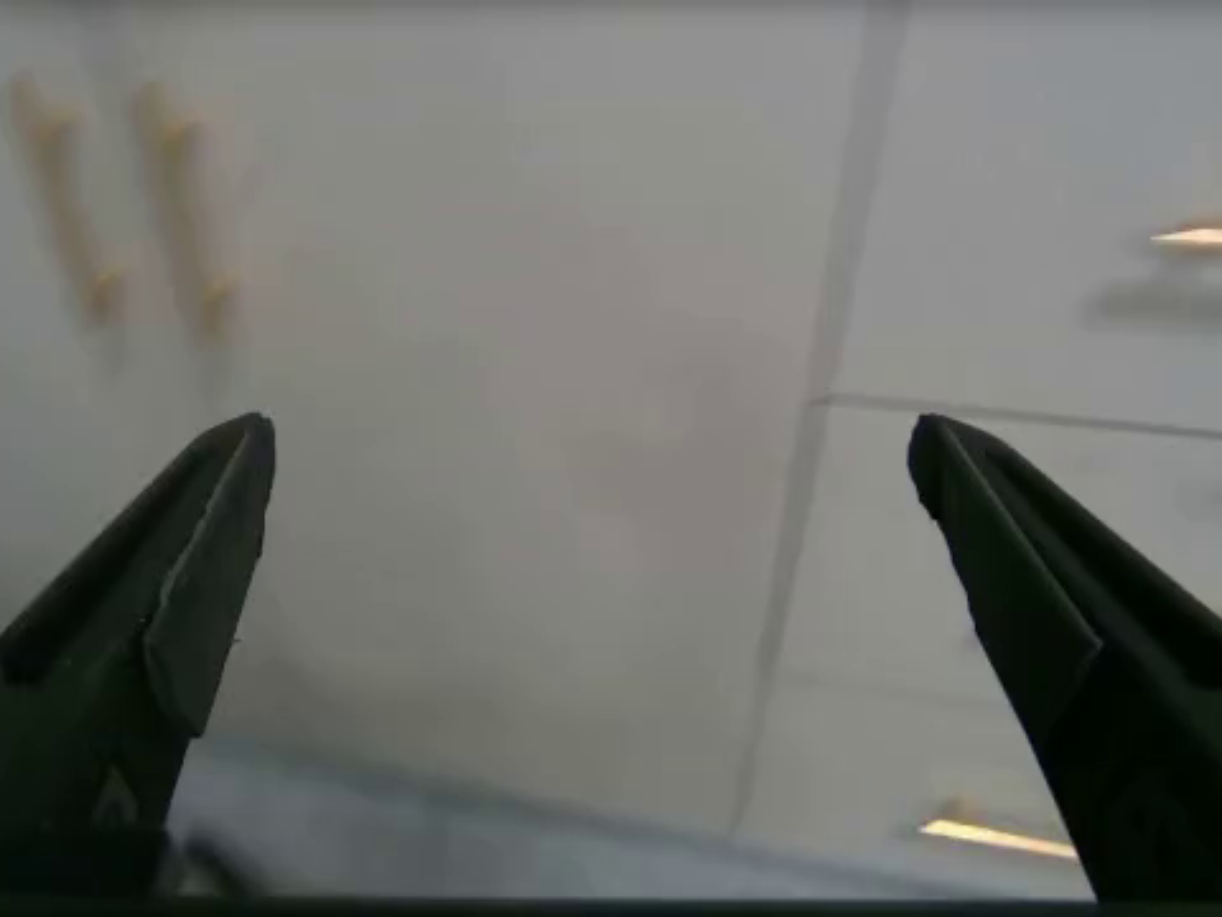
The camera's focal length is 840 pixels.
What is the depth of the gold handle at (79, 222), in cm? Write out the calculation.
Actual span ≈ 14.3 cm
Edge pixels: (27, 74), (110, 307)
Span in pixels = √((110 - 27)² + (307 - 74)²) = 247 px
Distance = focal length · actual span / span in pixels = 840 · 14.3 / 247 = 48.6 cm
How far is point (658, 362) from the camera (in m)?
0.495
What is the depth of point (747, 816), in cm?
76.7
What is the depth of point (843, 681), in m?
0.629
